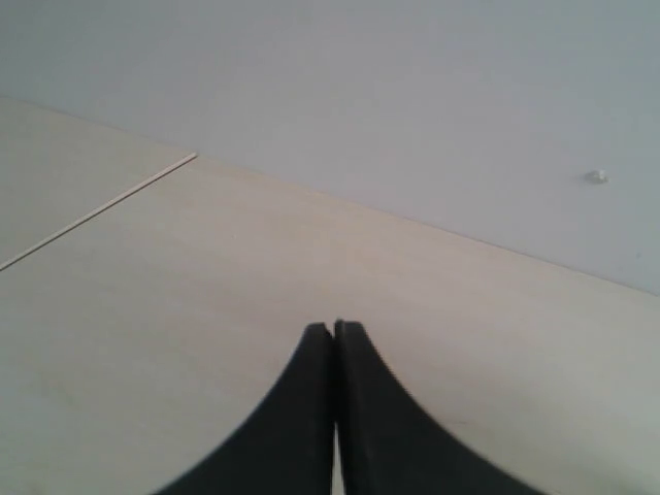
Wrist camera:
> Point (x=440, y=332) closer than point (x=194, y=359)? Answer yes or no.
No.
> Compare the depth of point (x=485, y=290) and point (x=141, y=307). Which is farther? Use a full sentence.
Checking point (x=485, y=290) against point (x=141, y=307), the farther from the camera turns out to be point (x=485, y=290).
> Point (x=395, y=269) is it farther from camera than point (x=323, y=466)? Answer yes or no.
Yes.
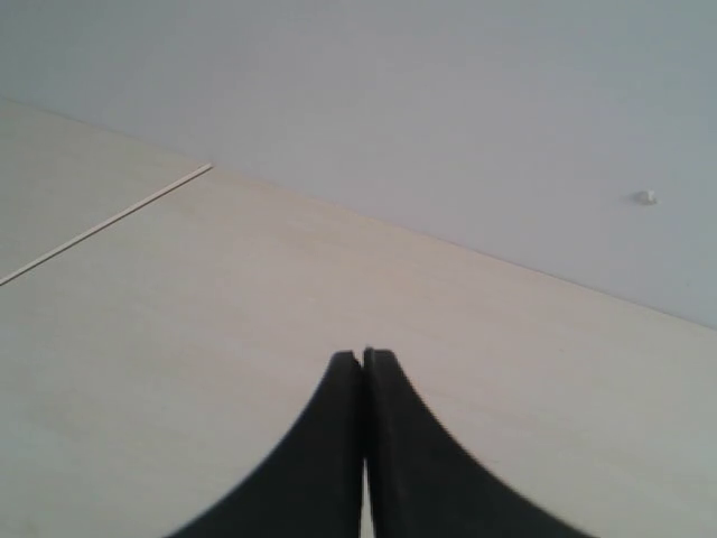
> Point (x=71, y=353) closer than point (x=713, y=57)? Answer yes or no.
Yes.
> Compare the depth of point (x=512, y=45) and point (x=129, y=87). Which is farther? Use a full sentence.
Checking point (x=512, y=45) against point (x=129, y=87), the farther from the camera turns out to be point (x=129, y=87).
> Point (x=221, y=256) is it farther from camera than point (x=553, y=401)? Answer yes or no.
Yes.
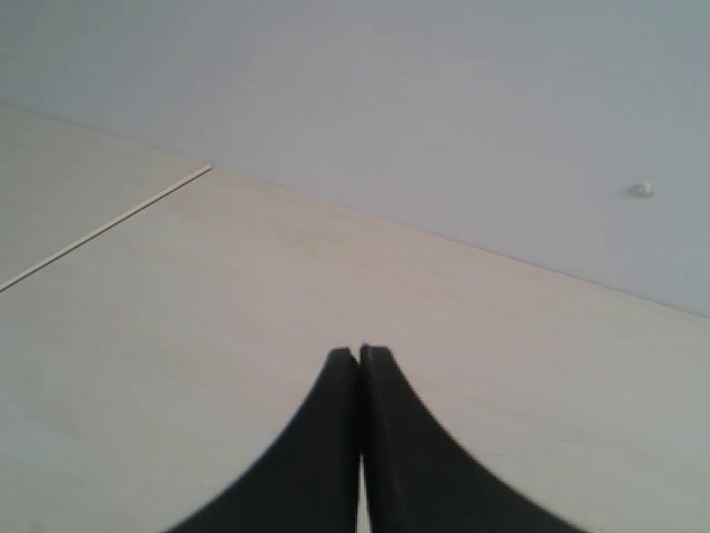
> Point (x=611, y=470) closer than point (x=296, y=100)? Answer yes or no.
Yes.
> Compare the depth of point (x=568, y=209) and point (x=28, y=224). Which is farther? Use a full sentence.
Checking point (x=568, y=209) against point (x=28, y=224), the farther from the camera turns out to be point (x=568, y=209).
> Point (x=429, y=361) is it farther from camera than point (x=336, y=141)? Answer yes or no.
No.
